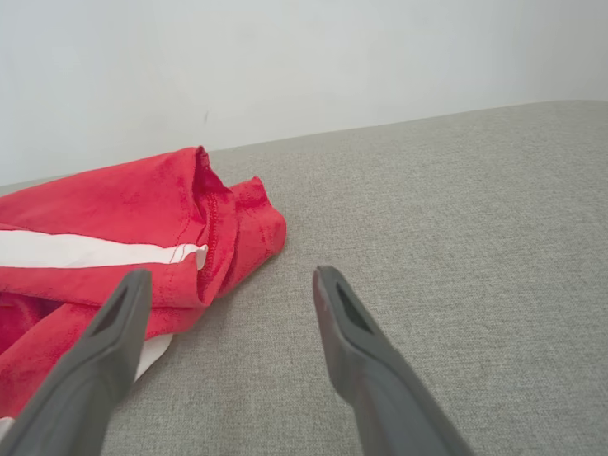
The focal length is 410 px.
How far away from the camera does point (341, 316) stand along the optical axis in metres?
0.09

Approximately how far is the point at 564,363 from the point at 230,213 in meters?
0.18

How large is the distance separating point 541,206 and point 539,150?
0.313 feet

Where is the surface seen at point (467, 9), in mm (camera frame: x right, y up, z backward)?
(207, 280, -575)

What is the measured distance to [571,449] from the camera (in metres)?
0.16

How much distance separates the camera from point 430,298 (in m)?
0.22

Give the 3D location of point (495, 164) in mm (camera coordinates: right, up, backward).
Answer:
(145, 48, -338)

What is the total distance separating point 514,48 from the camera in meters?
0.60

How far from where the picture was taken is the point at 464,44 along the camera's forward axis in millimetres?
593

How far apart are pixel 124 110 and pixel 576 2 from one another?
62.7cm

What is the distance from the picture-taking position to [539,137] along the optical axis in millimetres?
380

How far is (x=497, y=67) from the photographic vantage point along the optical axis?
0.61 metres

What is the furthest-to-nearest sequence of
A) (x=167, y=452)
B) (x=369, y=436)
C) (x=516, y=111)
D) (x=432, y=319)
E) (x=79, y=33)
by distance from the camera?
1. (x=79, y=33)
2. (x=516, y=111)
3. (x=432, y=319)
4. (x=167, y=452)
5. (x=369, y=436)

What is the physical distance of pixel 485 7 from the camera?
57.4 centimetres

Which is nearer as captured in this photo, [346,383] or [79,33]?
[346,383]

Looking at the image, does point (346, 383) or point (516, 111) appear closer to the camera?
point (346, 383)

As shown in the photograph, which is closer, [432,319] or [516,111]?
[432,319]

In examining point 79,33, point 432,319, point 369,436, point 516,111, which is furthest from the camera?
point 79,33

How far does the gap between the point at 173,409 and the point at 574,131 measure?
398 millimetres

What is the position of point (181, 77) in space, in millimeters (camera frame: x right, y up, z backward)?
(-180, 220, -592)

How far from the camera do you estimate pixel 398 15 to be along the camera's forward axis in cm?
57.4

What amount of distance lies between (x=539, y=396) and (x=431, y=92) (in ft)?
1.72

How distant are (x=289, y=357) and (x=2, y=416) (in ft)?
0.47
